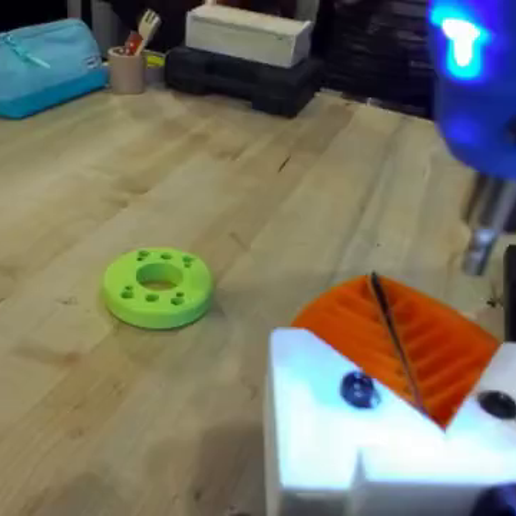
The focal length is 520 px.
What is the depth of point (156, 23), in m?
0.826
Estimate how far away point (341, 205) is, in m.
0.613
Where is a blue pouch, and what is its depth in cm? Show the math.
Location: (32, 66)
Opposite edges: (26, 28), (40, 110)
Size in pixels = √((40 - 26)² + (110 - 28)²) = 83 px
True size ≈ 10.9 cm
Distance from the camera = focal length × true size / size in pixels = 520 × 10.9 / 83 = 68.3 cm
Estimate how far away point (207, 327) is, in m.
0.419
